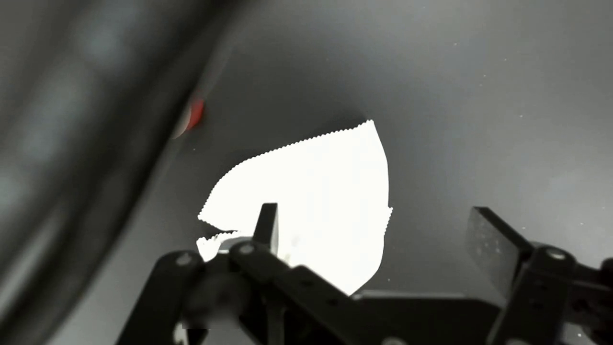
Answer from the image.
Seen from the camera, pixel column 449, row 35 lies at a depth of 0.22 m.
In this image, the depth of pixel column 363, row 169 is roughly 0.25 m.
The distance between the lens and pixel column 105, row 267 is 0.29 m.
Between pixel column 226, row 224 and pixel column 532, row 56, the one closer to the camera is pixel column 532, row 56.
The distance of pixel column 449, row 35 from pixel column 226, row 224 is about 0.21 m.
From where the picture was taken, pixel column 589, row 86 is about 0.23 m away.
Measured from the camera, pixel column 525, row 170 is 0.25 m away.
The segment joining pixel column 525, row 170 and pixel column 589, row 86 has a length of 0.06 m.
